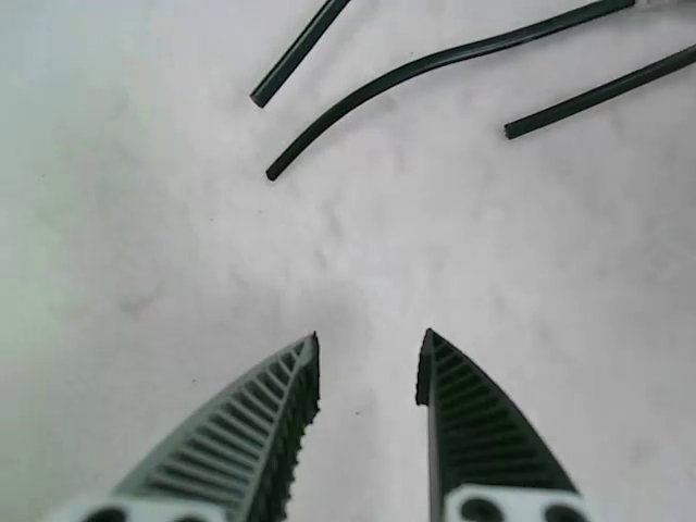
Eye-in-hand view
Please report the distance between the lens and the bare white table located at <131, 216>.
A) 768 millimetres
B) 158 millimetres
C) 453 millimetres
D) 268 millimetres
B
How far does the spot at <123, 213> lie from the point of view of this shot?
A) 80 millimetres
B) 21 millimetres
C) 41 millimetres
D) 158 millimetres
D
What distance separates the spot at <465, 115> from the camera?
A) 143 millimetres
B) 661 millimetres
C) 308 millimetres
A
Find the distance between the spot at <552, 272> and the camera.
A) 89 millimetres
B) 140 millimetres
B
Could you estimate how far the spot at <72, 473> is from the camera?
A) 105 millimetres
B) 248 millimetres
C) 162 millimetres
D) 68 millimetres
C
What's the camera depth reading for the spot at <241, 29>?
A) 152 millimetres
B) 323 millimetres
A
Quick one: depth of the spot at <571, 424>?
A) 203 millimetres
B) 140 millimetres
B
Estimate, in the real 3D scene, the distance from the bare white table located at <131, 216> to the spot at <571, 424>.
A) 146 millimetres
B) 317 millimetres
A
